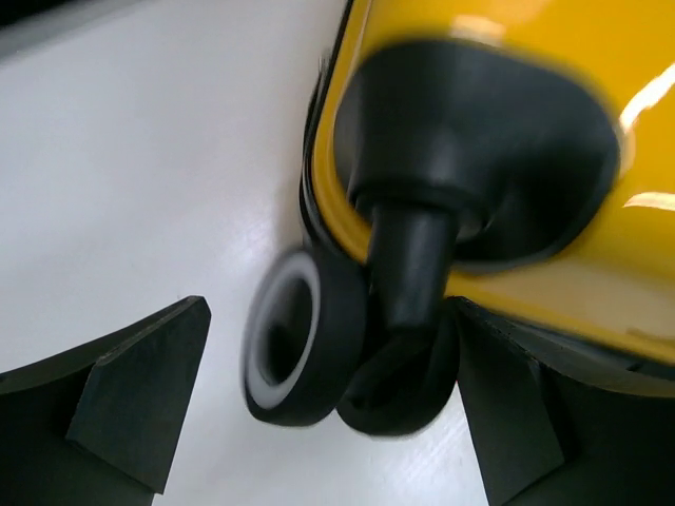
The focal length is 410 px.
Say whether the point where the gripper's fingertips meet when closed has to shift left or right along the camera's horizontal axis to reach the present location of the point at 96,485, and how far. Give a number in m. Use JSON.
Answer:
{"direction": "left", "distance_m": 0.044}

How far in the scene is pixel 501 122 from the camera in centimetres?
10.9

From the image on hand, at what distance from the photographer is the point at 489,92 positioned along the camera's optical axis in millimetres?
108

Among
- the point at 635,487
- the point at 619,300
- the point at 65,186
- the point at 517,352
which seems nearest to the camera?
the point at 635,487

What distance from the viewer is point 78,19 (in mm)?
329

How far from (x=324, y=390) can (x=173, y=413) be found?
0.148ft

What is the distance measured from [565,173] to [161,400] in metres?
0.13

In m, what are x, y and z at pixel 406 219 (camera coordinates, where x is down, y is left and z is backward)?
(-0.011, -0.018, -0.114)

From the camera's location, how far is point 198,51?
34.2 centimetres

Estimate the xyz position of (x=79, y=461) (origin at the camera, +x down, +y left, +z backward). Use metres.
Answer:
(0.038, 0.049, -0.077)

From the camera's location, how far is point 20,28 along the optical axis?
0.32 metres

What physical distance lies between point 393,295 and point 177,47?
33.0 centimetres

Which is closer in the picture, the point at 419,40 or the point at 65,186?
the point at 419,40

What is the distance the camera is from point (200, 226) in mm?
311

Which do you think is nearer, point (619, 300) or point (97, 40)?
point (619, 300)

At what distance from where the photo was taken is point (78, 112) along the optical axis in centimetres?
31.1

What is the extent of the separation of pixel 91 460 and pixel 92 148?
0.29 m

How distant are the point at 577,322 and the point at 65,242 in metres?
0.32

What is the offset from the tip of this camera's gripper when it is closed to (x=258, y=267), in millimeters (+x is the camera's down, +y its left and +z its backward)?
(-10, 56, -164)

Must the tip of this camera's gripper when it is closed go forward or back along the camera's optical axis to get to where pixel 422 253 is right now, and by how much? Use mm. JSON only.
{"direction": "back", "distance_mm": 37}

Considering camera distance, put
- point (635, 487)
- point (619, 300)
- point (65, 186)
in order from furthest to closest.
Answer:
point (65, 186) > point (619, 300) > point (635, 487)

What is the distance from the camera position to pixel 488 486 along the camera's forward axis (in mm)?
106

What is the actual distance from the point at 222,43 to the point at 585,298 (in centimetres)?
33.7

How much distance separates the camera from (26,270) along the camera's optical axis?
280 millimetres

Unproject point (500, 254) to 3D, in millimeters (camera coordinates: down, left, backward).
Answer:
(-1, -50, -129)

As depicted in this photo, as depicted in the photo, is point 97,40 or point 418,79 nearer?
point 418,79

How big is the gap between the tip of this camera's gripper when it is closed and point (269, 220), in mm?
186
